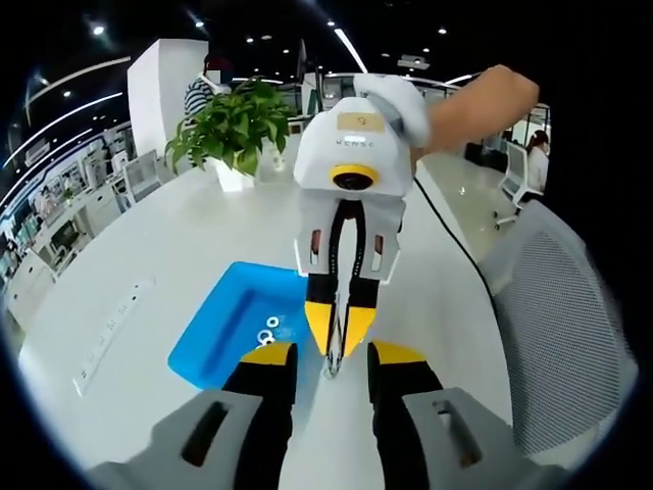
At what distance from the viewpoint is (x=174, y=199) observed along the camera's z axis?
61.7 centimetres

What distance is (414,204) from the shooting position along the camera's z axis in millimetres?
507

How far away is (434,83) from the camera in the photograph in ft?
13.266

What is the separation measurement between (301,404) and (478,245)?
1.960 metres

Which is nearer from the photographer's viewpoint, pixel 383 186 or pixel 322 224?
pixel 383 186

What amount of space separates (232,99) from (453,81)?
6.437 meters

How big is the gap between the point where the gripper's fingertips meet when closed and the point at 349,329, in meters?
0.042

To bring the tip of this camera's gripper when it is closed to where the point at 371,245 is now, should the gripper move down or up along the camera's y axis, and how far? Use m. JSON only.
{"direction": "up", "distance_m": 0.059}

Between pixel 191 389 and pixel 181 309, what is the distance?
13.3 centimetres

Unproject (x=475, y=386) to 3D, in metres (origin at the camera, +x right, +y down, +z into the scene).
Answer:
(0.165, 0.160, 0.164)

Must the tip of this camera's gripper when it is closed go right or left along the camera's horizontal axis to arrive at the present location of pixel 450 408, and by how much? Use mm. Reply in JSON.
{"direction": "right", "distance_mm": 37}

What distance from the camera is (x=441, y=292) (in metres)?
0.285

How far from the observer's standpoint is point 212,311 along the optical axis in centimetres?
22.1

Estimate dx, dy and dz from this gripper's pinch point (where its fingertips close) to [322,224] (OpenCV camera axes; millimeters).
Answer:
(-10, -75, 48)

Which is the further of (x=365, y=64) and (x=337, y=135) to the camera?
(x=365, y=64)

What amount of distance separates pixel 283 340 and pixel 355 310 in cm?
12.4

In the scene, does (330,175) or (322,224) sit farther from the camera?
(322,224)

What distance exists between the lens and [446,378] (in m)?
0.182

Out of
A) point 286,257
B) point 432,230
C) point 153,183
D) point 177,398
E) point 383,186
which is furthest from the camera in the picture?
point 153,183

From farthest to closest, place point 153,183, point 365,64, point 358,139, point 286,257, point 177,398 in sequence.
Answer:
point 365,64 > point 153,183 > point 286,257 > point 177,398 > point 358,139

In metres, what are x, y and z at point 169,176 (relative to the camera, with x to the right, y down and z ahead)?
(-1.958, -0.848, 1.987)

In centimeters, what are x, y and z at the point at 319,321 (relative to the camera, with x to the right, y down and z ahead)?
(-0.8, 5.7, 15.7)

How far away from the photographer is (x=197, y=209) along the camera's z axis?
0.527 metres

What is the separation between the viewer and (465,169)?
3473 mm

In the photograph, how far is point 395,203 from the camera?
0.156 m

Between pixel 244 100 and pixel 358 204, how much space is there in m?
0.544

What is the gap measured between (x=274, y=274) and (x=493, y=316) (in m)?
0.314
